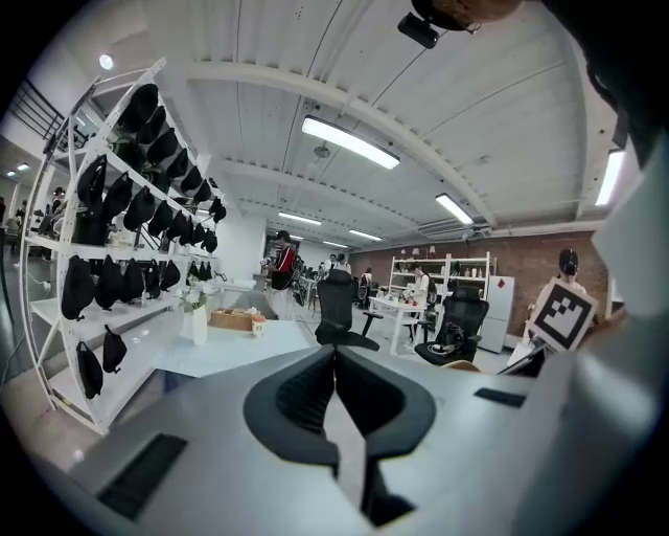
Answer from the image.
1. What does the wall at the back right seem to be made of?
Reddish-brown brick
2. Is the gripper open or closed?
The gripper looks closed or nearly closed, with its finger tips together.
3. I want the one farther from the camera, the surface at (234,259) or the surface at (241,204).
The surface at (234,259) lies farther out.
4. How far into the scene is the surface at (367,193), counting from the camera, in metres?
Approximately 3.24 m.
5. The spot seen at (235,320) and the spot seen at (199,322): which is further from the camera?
The more distant is the spot seen at (235,320).
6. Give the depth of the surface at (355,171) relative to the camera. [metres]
Maybe 2.55 m.
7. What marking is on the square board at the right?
A black-and-white blocky marker pattern
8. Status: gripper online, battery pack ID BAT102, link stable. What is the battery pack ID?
BAT102
